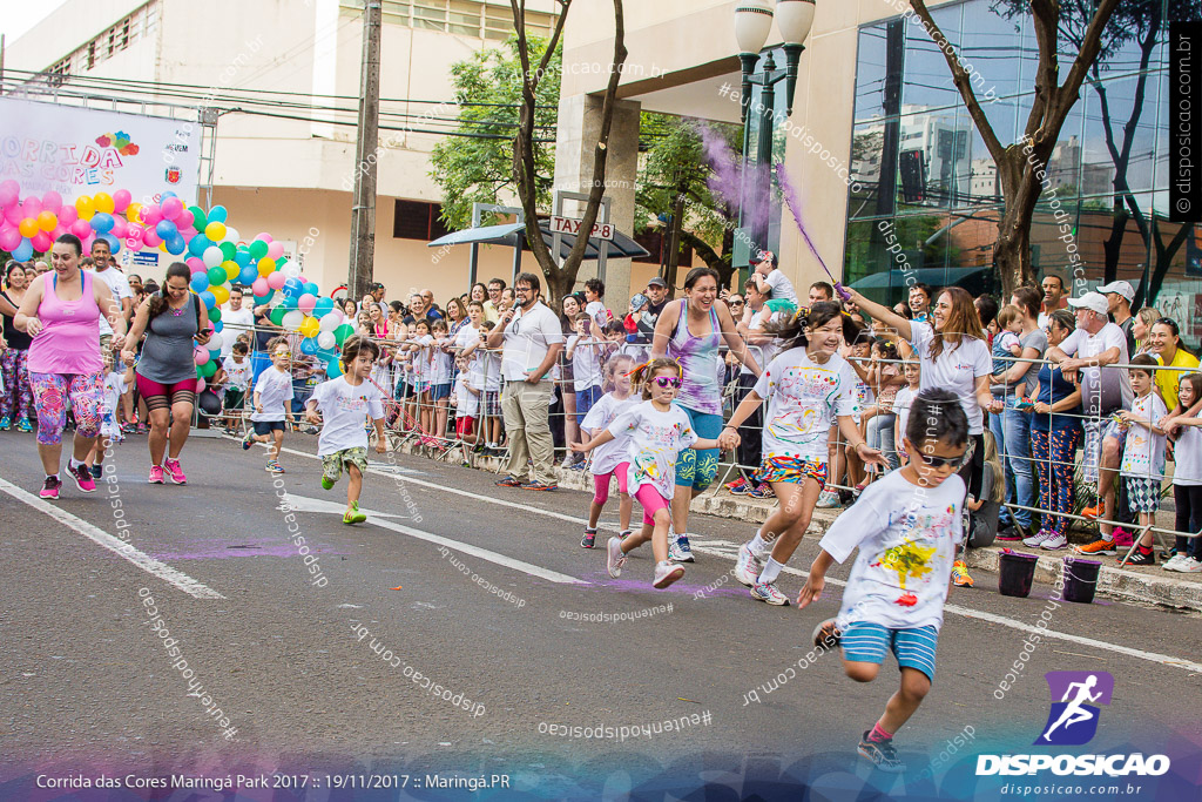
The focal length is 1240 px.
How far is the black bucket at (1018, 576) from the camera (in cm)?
789.5
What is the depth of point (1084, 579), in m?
7.906
